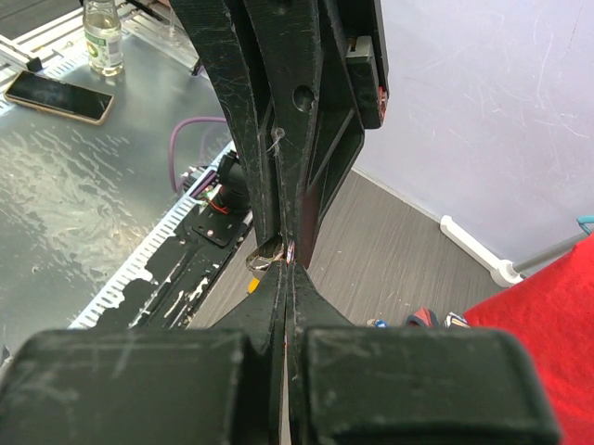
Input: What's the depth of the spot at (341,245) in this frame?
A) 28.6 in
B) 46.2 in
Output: A) 28.6 in
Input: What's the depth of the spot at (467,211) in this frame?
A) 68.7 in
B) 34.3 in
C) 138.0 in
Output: B) 34.3 in
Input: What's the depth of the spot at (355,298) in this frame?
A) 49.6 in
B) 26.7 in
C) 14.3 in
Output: B) 26.7 in
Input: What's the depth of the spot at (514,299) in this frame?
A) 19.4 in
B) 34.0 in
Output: A) 19.4 in
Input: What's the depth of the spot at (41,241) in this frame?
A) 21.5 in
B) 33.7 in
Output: A) 21.5 in
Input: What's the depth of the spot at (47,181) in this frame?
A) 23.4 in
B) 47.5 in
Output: A) 23.4 in
